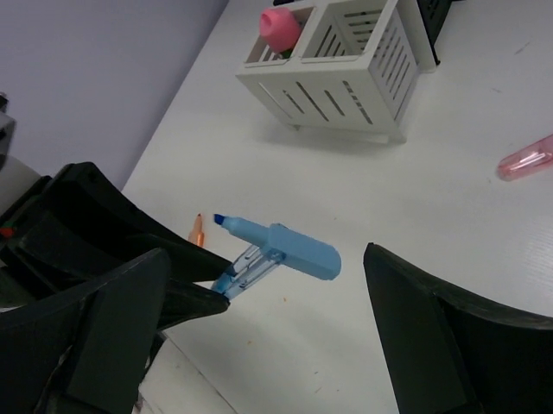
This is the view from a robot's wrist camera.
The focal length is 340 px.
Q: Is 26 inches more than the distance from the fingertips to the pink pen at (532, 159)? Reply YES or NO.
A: YES.
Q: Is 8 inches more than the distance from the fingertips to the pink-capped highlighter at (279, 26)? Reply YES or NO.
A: NO.
